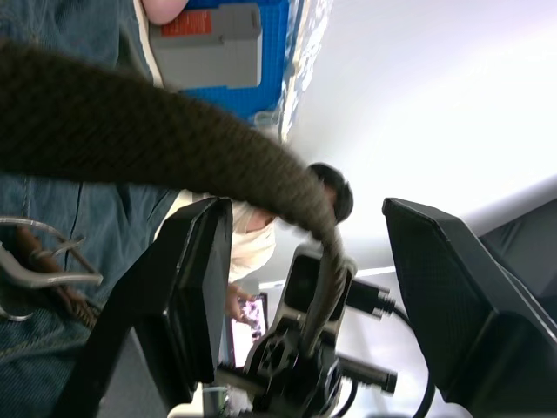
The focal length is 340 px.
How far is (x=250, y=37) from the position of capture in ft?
1.72

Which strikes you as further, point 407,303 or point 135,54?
point 135,54

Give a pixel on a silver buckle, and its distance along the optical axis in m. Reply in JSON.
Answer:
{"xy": [29, 273], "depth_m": 0.138}

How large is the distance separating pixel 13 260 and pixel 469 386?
0.16 meters

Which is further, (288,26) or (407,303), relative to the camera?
(288,26)

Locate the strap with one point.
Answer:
(157,148)

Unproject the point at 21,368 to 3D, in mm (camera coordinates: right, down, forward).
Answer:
(-109, 69, 146)

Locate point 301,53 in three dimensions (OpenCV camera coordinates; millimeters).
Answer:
(54, -319, 705)

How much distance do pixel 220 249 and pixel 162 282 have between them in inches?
0.71

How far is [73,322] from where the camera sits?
0.565 feet

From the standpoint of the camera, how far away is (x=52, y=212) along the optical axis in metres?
0.18

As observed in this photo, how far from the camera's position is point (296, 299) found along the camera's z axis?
0.24 meters

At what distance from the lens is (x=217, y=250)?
0.233 feet

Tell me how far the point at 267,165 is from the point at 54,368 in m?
0.17

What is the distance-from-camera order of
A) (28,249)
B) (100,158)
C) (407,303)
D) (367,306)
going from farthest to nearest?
(367,306) → (28,249) → (407,303) → (100,158)

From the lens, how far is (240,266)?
1.10 m

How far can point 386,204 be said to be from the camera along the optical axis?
0.316 ft

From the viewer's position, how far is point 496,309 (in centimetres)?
5.4

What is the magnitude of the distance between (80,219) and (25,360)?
88mm
